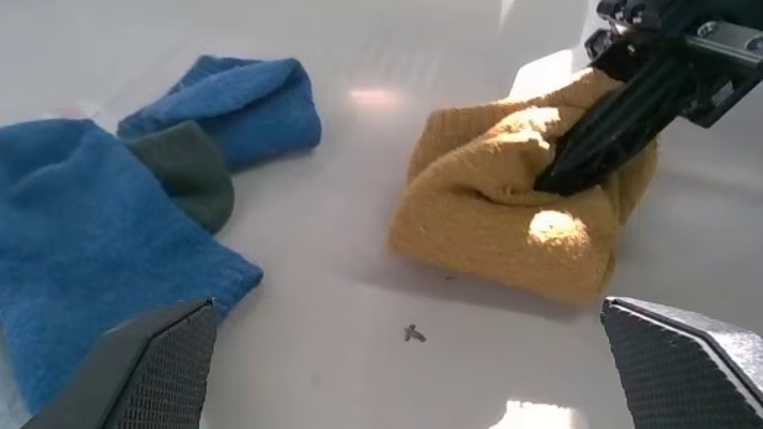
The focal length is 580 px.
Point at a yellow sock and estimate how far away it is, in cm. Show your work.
Position in the image: (511, 201)
Opposite edges: (496, 281), (556, 87)
Span in the image = √((556 − 496)² + (281 − 87)²) = 203 px
Actual span ≈ 8.1 cm
Distance from the camera = focal length × actual span / span in the image = 580 × 8.1 / 203 = 23.1 cm
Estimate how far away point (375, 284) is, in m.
0.225
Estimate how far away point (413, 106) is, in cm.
30.2
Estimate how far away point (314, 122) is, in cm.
27.8
